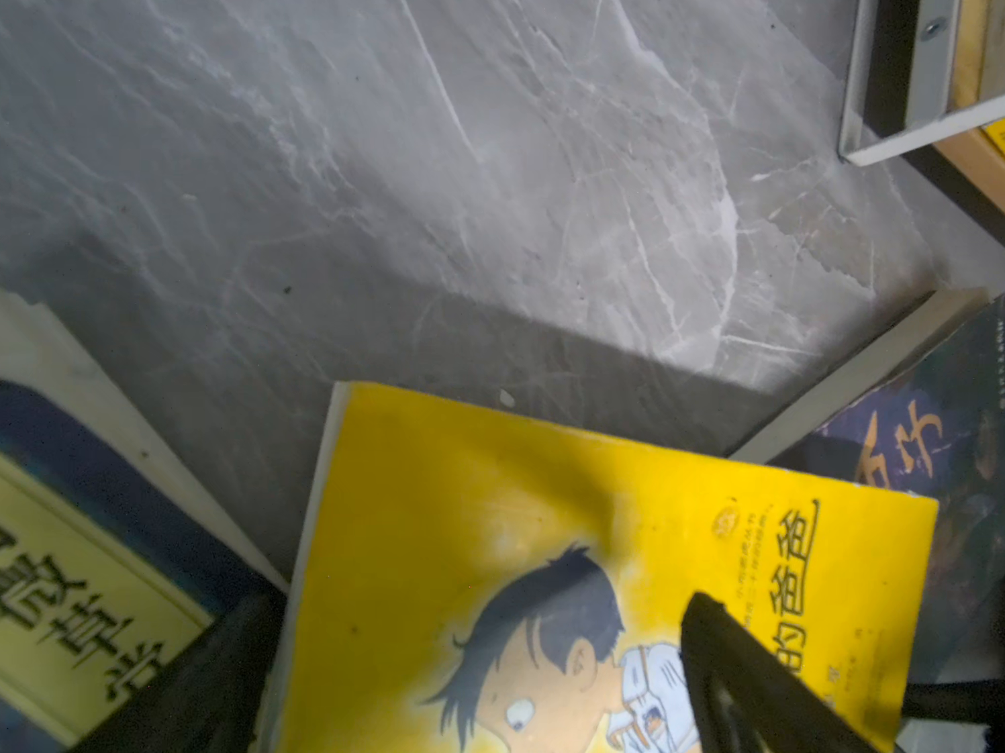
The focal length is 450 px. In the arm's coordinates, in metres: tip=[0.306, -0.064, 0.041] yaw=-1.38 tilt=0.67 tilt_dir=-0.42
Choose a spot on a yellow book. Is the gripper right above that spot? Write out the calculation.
Yellow book: at (512, 547)
Spot straight below the gripper: (475, 623)
Offset right in the picture ≈ 0.008 m
Offset up in the picture ≈ 0.014 m
Picture right, in the arm's axes = (cos(yaw), sin(yaw)) = (cos(-1.38), sin(-1.38)) = (0.190, -0.982)
Picture up, in the arm's axes = (-sin(yaw), cos(yaw)) = (0.982, 0.190)
Move = offset right · picture right + offset up · picture up = 0.008 · (0.190, -0.982) + 0.014 · (0.982, 0.190) = (0.015, -0.005) m
Target = tip + move = (0.306, -0.064) + (0.015, -0.005) = (0.321, -0.069) m
Distance to move = √(0.015² + (-0.005)²) = 0.016 m
Lined up (within 0.02 m)? 0.016 < 0.02, so yes
